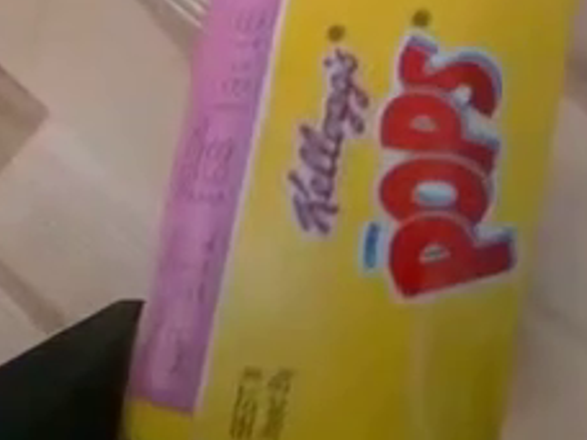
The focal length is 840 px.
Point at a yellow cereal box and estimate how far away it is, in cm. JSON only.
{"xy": [369, 178], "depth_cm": 8.2}
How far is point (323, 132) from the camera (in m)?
0.083
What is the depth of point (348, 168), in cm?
8.2
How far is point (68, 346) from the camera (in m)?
0.090
